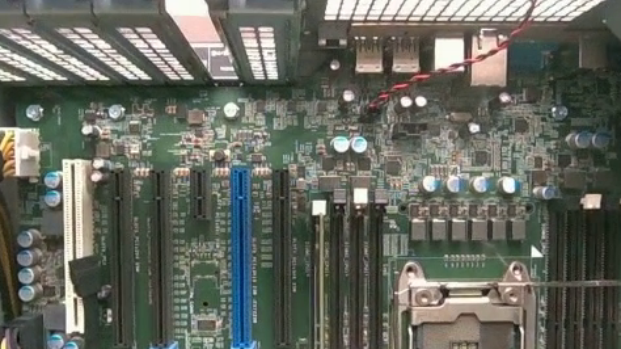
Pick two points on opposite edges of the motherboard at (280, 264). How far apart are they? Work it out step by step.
True span ≈ 30.4 cm
Edges: (22, 282), (612, 242)
Span in the image = √((612 - 22)² + (282 - 242)²) = 591 px
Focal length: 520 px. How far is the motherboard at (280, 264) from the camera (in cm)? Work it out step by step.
Distance = focal length × true span / span in the image = 520 × 30.4 / 591 = 26.7 cm
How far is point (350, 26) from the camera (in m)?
0.233
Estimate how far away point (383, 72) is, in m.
0.259
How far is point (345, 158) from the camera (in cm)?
26.6
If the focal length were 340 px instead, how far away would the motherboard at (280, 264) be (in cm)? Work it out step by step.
Distance = focal length × true span / span in the image = 340 × 30.4 / 591 = 17.5 cm
